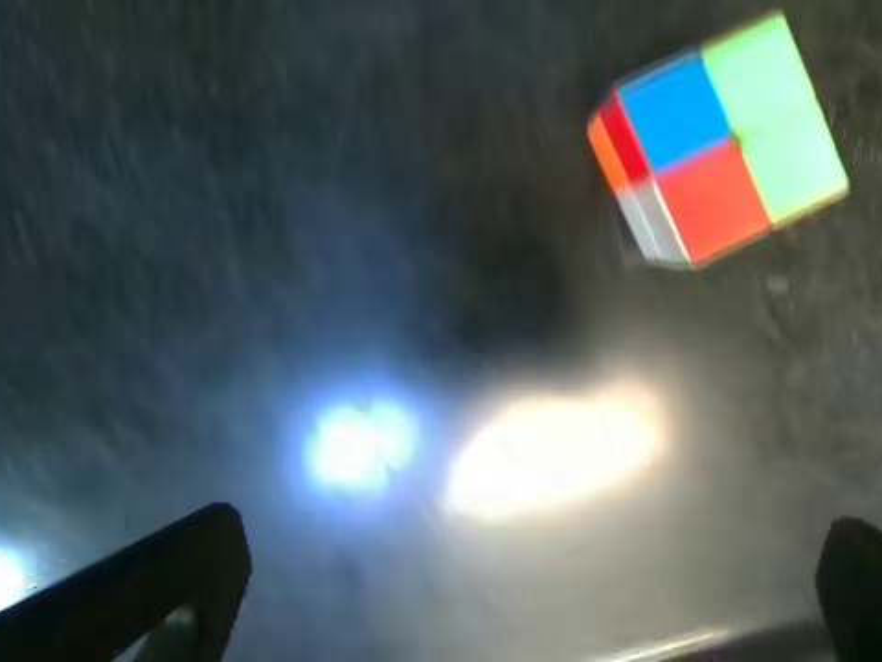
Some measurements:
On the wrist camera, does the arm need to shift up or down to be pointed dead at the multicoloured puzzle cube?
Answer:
Up.
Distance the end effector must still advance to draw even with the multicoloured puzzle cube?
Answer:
9.2 centimetres.
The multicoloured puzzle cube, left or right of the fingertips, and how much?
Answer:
Right: 4.5 centimetres.
